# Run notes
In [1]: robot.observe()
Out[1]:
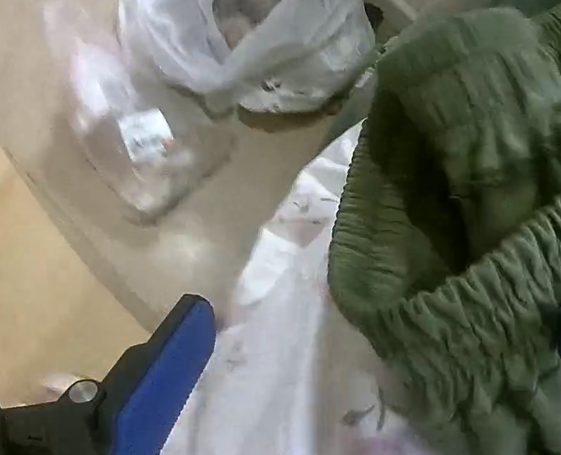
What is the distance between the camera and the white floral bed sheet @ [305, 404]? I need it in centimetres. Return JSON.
{"estimate_cm": 15.0}
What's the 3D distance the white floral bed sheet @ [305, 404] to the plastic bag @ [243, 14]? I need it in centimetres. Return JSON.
{"estimate_cm": 46.7}
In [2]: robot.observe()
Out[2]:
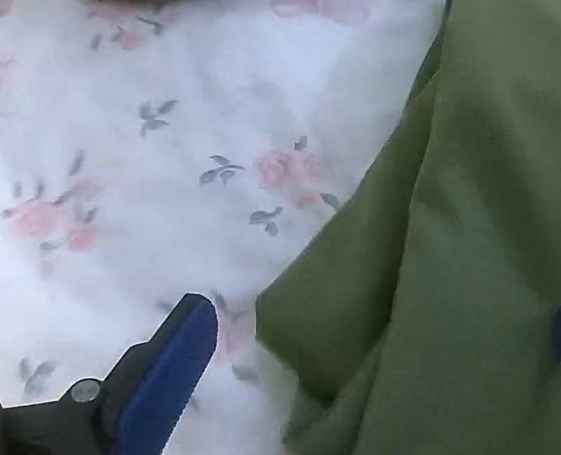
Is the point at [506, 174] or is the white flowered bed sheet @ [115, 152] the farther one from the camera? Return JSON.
{"estimate": "white flowered bed sheet @ [115, 152]"}
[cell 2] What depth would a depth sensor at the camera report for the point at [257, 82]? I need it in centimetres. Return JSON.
{"estimate_cm": 18.2}
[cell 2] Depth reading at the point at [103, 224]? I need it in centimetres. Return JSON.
{"estimate_cm": 16.8}
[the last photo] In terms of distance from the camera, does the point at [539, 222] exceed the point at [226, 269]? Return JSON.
{"estimate": false}
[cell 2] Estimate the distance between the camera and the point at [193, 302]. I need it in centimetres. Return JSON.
{"estimate_cm": 11.8}
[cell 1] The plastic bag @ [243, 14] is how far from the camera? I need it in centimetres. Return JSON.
{"estimate_cm": 48.2}
